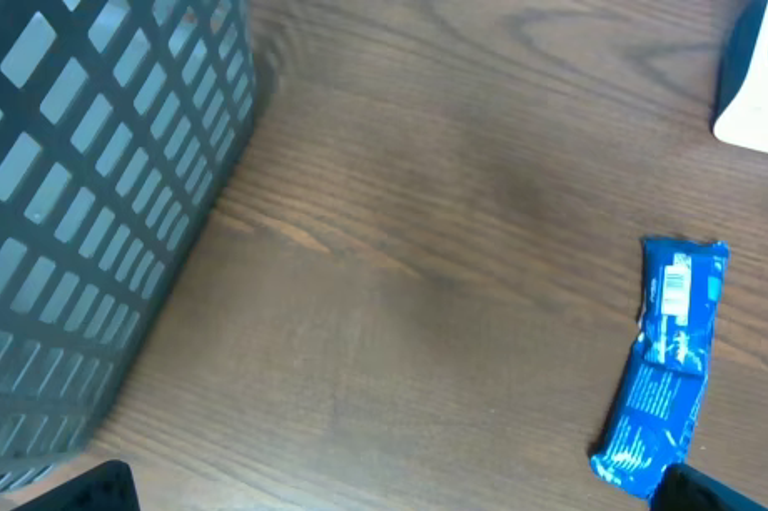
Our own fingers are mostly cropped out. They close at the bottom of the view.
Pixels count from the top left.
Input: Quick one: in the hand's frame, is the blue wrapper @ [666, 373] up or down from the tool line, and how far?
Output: down 138 millimetres
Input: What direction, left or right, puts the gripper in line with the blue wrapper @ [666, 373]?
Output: right
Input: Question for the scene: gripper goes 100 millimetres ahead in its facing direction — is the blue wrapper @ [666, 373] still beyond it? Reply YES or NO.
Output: YES
